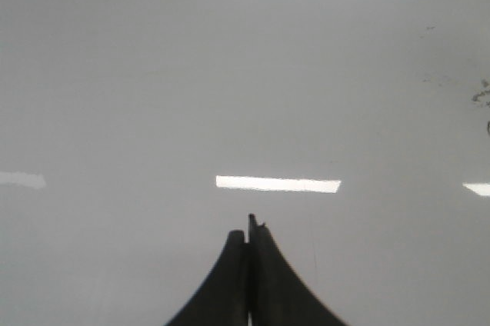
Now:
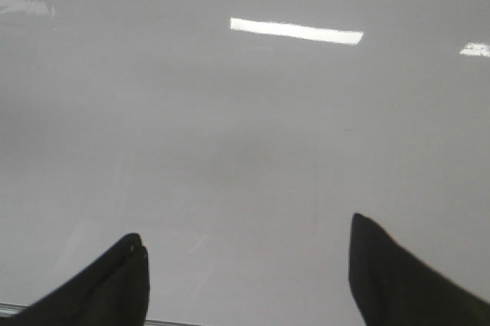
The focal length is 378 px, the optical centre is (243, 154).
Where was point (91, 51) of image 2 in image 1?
[81, 107]
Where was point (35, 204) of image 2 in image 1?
[0, 271]
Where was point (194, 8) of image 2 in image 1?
[178, 64]
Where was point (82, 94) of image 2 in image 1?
[68, 146]
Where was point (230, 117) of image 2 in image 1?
[214, 157]
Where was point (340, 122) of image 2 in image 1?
[323, 154]
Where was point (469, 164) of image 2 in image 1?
[460, 186]
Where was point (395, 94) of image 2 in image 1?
[369, 124]
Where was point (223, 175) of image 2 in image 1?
[210, 220]
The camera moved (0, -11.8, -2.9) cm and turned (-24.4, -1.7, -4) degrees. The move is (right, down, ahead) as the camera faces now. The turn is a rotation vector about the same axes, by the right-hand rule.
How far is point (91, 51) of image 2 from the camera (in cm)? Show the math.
Match in image 1: (81, 107)
Lens distortion: small
Without the rotation = (81, 107) rotated by (24.4, 1.7, 4) degrees = (79, -89)
Shift in y = -89 - 51 = -140 px
Pixels from centre = -89 - 154 = -243 px
Depth = (focal length × move down - pixels from centre × move ahead) / shift = (378 × (-11.8) - (-243) × (-2.9)) / (-140) = (-4460.4 - 704.7) / (-140) = -5165.1 / (-140) = 36.9 cm
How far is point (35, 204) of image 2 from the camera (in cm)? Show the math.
Match in image 1: (0, 271)
Lens distortion: small
Without the rotation = (0, 271) rotated by (24.4, 1.7, 4) degrees = (20, 90)
Shift in y = 90 - 204 = -114 px
Pixels from centre = 90 - 154 = -64 px
Depth = (focal length × move down - pixels from centre × move ahead) / shift = (378 × (-11.8) - (-64) × (-2.9)) / (-114) = (-4460.4 - 185.6) / (-114) = -4646 / (-114) = 40.8 cm
